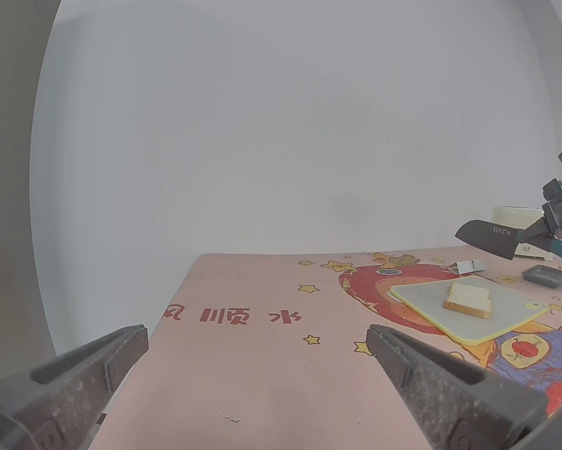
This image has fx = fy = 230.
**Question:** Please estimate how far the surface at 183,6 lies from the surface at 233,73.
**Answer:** The distance from the surface at 183,6 to the surface at 233,73 is 0.296 meters.

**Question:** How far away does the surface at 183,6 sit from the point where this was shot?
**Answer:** The surface at 183,6 appears at a camera distance of 0.498 meters.

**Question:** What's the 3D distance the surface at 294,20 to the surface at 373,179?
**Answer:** The estimated distance from the surface at 373,179 to the surface at 294,20 is 0.546 meters.

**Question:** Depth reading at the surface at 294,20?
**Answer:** The z-distance from the camera to the surface at 294,20 is 0.574 meters.

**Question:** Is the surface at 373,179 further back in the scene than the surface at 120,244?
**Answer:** yes

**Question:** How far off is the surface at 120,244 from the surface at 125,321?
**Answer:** Straight-line distance, the surface at 125,321 to the surface at 120,244: 0.239 meters.

